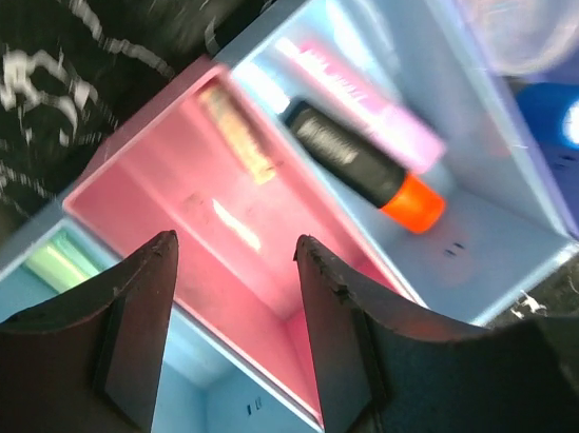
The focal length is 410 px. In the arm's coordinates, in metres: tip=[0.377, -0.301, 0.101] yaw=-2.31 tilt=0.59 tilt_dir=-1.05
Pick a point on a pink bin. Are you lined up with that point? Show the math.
Pink bin: at (168, 172)
Spot straight below the gripper: (210, 175)
Error right in the picture ≈ -0.023 m
Error up in the picture ≈ 0.002 m
Picture right, in the arm's axes = (cos(yaw), sin(yaw)) = (cos(-2.31), sin(-2.31)) = (-0.674, -0.739)
Picture up, in the arm's axes = (-sin(yaw), cos(yaw)) = (0.739, -0.674)
Move = error right × picture right + error up × picture up = -0.023 × (-0.674, -0.739) + 0.002 × (0.739, -0.674) = (0.017, 0.016) m
Goal = tip + move = (0.377, -0.301) + (0.017, 0.016) = (0.394, -0.285) m
Length of the move = √(0.017² + 0.016²) = 0.023 m
Lined up (within 0.02 m)? 0.023 ≥ 0.02, so no
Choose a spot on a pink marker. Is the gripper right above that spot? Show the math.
Pink marker: at (390, 126)
Spot straight below the gripper: (210, 175)
Error right in the picture ≈ 0.090 m
Error up in the picture ≈ 0.028 m
Picture right, in the arm's axes = (cos(yaw), sin(yaw)) = (cos(-2.31), sin(-2.31)) = (-0.674, -0.739)
Picture up, in the arm's axes = (-sin(yaw), cos(yaw)) = (0.739, -0.674)
Move = error right × picture right + error up × picture up = 0.090 × (-0.674, -0.739) + 0.028 × (0.739, -0.674) = (-0.040, -0.085) m
Goal = tip + move = (0.377, -0.301) + (-0.040, -0.085) = (0.337, -0.386) m
Length of the move = √((-0.040)² + (-0.085)²) = 0.094 m
Lined up (within 0.02 m)? 0.094 ≥ 0.02, so no
